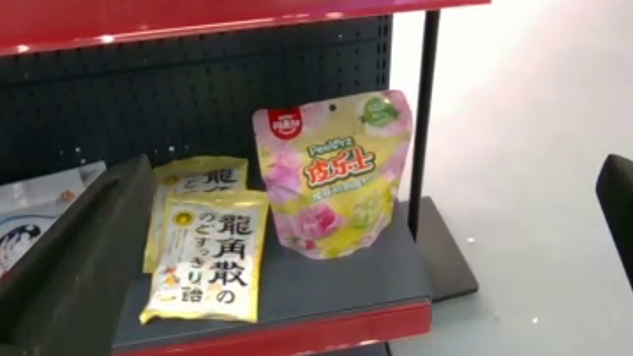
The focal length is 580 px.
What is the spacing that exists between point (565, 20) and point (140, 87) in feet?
5.908

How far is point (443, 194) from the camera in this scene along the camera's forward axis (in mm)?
1545

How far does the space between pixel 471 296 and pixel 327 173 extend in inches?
31.10

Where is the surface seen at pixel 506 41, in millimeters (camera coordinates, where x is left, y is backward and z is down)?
(-664, -2018, -471)

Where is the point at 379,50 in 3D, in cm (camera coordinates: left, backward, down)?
(-8.8, -79.3, -17.2)

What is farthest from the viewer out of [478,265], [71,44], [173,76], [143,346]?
[478,265]

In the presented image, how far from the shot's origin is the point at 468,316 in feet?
4.188

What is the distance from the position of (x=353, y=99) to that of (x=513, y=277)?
894 mm

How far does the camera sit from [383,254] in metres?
0.734

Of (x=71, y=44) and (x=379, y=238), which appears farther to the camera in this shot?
(x=379, y=238)

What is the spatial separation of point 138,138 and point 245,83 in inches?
6.76

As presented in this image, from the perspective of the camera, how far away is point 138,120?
2.627 ft

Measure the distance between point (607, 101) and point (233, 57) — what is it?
1456mm

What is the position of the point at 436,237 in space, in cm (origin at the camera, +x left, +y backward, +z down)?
(-29.3, -139.5, 14.5)

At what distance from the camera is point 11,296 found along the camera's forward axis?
0.087 m

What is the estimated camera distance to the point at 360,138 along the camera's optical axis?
64.1 cm

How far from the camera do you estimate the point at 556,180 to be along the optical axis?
1.576 meters

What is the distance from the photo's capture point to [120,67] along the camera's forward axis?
2.436 ft

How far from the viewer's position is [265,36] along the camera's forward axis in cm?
75.1

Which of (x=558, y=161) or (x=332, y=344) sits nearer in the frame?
(x=332, y=344)

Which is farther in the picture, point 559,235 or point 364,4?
point 559,235

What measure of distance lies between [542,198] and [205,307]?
1.135m

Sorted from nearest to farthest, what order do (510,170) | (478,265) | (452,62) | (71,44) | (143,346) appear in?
(71,44), (143,346), (478,265), (510,170), (452,62)
